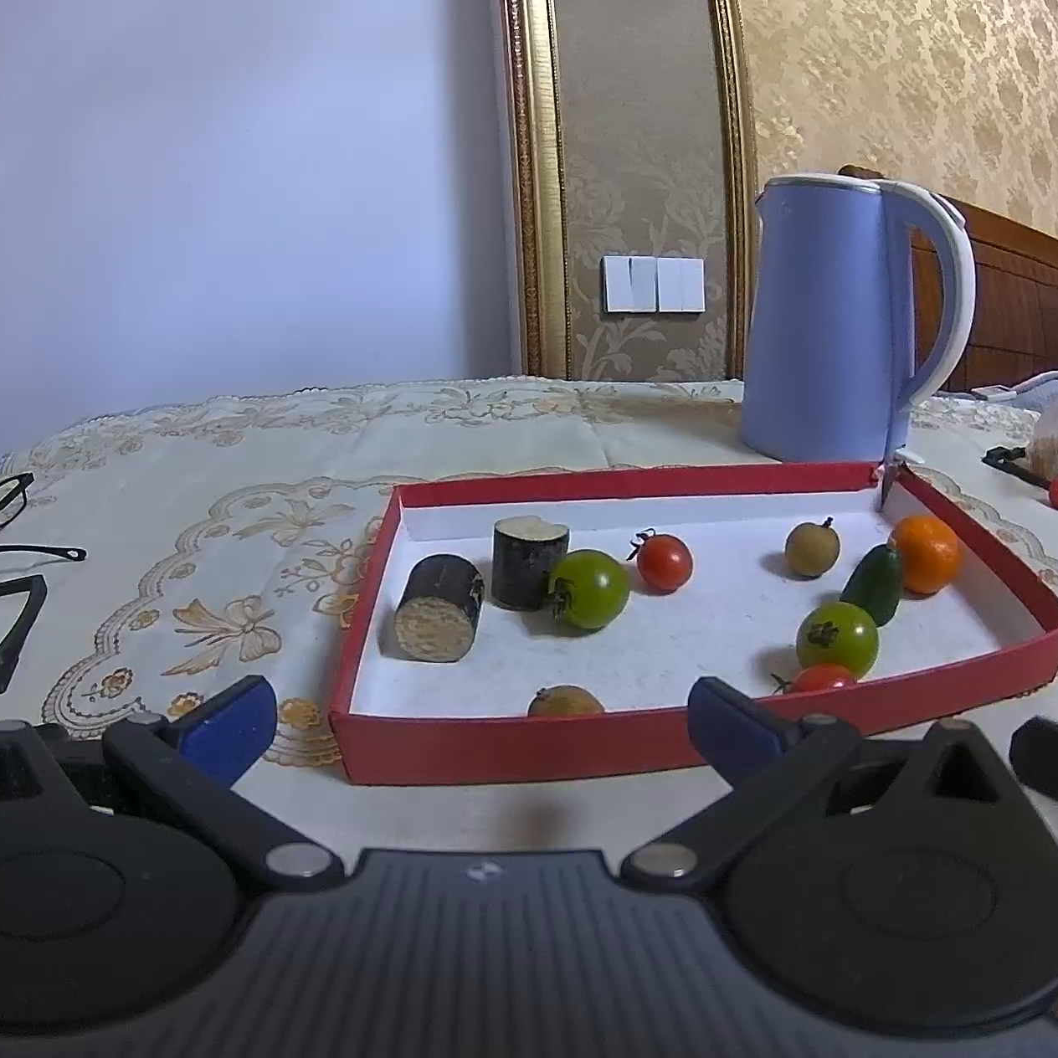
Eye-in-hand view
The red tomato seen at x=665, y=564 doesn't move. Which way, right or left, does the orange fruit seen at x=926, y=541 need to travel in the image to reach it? left
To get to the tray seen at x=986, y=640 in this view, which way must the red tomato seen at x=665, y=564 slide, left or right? right
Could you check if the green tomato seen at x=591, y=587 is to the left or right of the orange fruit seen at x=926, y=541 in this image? left
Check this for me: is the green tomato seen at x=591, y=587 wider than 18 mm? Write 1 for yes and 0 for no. 1
